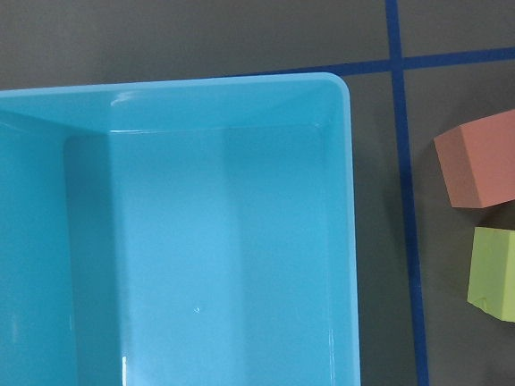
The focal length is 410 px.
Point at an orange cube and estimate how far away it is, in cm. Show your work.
Location: (499, 158)
Endpoints: (488, 116), (512, 199)
Apparent span = sqrt((512 - 488)^2 + (199 - 116)^2) = 86 px
Real span: about 6.0 cm
Depth = focal length * real span / apparent span = 410 * 6.0 / 86 = 28.6 cm
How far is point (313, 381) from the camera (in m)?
0.352
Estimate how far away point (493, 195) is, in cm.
28.9
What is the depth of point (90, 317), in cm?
35.2
